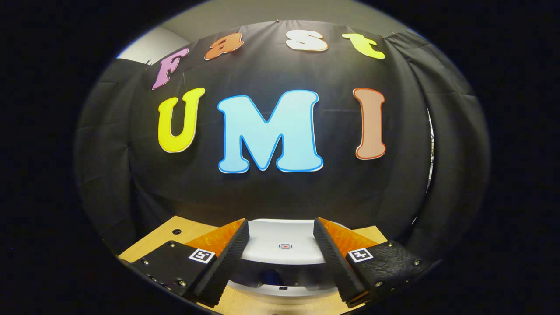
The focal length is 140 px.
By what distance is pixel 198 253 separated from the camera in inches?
2.37

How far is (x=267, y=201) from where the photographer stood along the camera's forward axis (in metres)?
0.509

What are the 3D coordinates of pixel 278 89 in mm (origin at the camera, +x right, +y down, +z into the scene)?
(-12, -286, 427)

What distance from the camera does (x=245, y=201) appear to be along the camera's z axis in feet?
1.697

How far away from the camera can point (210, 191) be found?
52.4 centimetres

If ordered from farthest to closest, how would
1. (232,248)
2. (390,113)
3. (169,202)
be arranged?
1. (169,202)
2. (390,113)
3. (232,248)

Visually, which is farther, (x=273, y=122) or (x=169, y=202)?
(x=169, y=202)

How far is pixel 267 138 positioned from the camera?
17.27 inches

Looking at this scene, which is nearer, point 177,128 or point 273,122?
point 273,122

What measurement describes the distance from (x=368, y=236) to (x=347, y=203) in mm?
276

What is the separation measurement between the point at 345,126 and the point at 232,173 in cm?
43.7

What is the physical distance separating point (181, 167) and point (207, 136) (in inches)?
8.58

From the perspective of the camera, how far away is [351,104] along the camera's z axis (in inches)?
16.23

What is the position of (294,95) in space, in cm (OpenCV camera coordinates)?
(4.3, -25.3, 41.7)

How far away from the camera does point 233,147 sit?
1.492 ft

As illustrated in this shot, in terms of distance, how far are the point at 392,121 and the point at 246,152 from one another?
1.985 ft

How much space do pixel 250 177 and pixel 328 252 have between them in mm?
423

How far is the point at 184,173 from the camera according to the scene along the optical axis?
514 millimetres

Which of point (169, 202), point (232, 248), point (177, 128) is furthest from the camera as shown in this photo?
point (169, 202)

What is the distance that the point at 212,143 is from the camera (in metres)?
0.481

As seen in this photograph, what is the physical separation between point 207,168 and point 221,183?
0.302ft

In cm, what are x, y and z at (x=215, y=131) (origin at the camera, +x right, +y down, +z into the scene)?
(-24.9, -13.3, 47.2)

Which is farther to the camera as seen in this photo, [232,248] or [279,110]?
[279,110]
